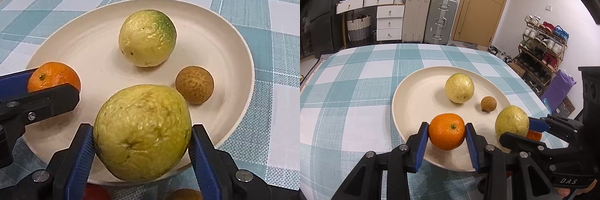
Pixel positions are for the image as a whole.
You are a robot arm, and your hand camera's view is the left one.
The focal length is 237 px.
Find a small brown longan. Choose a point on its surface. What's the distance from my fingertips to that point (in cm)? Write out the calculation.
Where the fingertips would meet: at (143, 139), depth: about 12.9 cm
Small brown longan: at (194, 85), depth: about 17.7 cm
Ahead = object depth - fingertip depth = 17.7 - 12.9 = 4.8 cm
Right of the fingertips: about 3.9 cm
Down from the fingertips: about -2.8 cm
Distance = sqrt(ahead^2 + right^2 + down^2) = sqrt(4.8^2 + 3.9^2 + (-2.8)^2) = 6.8 cm
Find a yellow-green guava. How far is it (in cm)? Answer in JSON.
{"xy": [142, 133], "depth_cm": 10.4}
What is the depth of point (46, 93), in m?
0.140
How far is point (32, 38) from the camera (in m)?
0.310
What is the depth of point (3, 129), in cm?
9.6
